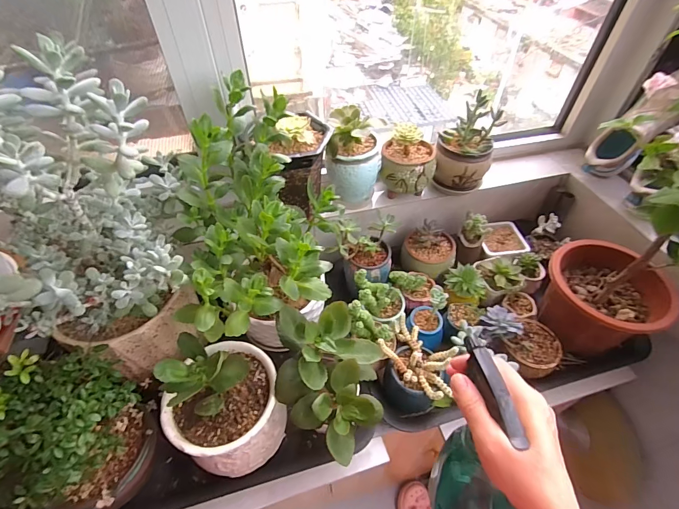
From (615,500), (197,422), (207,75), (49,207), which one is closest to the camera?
(49,207)

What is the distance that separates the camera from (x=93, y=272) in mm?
394

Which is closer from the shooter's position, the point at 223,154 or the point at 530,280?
the point at 223,154

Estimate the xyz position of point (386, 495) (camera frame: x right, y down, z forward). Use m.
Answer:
(0.153, 0.781, 1.144)

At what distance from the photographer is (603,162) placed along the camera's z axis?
2.405ft

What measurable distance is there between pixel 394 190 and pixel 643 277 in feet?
1.59

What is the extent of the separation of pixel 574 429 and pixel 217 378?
0.97 m

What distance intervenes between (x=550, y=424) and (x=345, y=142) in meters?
0.51

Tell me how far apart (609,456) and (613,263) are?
510mm

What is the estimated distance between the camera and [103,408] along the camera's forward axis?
0.40 m

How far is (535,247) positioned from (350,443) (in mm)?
605

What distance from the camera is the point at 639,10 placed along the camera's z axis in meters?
0.65

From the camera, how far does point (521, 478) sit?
0.834 feet

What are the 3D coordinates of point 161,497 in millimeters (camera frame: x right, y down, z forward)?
(-269, 366, 534)

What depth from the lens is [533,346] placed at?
0.65 meters

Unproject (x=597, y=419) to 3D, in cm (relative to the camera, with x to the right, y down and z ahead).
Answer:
(64.7, 41.4, 88.9)

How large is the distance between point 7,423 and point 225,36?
0.54m

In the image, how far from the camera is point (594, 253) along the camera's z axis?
767 mm

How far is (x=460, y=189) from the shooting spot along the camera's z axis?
738 millimetres

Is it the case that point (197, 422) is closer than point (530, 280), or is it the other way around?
point (197, 422)

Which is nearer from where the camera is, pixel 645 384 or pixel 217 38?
pixel 217 38

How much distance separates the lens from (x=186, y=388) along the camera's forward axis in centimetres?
44.6

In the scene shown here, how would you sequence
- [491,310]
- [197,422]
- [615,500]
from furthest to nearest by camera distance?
[615,500]
[491,310]
[197,422]
